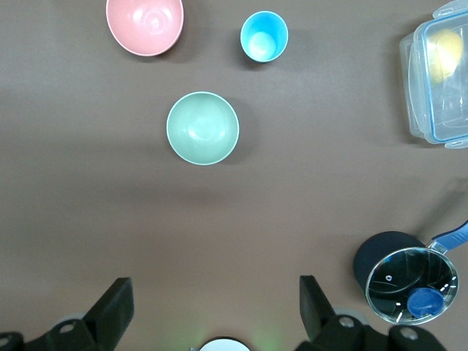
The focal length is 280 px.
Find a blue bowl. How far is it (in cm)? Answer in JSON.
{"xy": [264, 32], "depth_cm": 51.8}
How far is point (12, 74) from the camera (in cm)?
57.1
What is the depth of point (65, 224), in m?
0.646
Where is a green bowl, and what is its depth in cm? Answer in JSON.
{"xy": [202, 127], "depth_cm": 56.9}
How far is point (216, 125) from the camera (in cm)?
56.6
